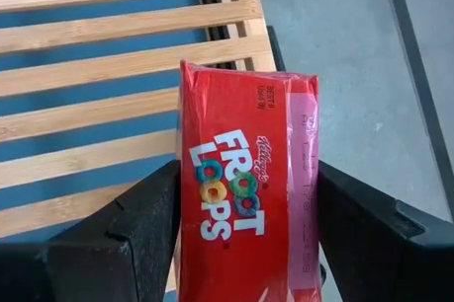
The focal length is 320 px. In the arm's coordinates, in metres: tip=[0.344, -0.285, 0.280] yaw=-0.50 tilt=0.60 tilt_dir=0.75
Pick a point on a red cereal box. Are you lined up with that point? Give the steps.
Red cereal box: pixel (248, 233)
Where the gripper would land, going straight down: (251, 176)
Gap right in the image ≈ -0.007 m
Gap up in the image ≈ -0.016 m
Image right, in the arm's axes = (cos(yaw), sin(yaw)) = (cos(-0.50), sin(-0.50)) = (0.878, -0.479)
Image up, in the arm's axes = (-sin(yaw), cos(yaw)) = (0.479, 0.878)
Move = gap right · image right + gap up · image up = -0.007 · (0.878, -0.479) + (-0.016) · (0.479, 0.878) = (-0.014, -0.011) m
New position = tip + move = (0.344, -0.285) + (-0.014, -0.011) = (0.330, -0.296) m
Distance to move = √((-0.014)² + (-0.011)²) = 0.018 m
Lined up (within 0.02 m)? 0.018 < 0.02, so yes
